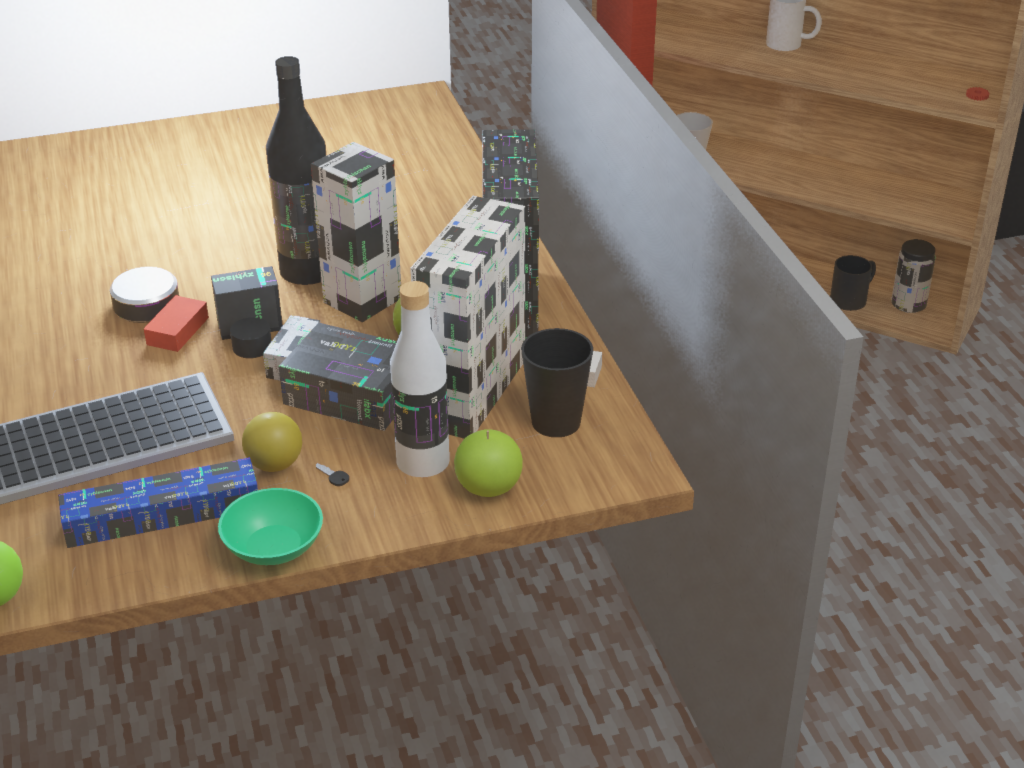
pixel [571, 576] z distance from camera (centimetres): 262
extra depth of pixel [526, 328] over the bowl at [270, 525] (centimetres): 25
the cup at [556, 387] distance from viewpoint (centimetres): 172
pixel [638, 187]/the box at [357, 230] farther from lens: pixel [638, 187]
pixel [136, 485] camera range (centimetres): 166
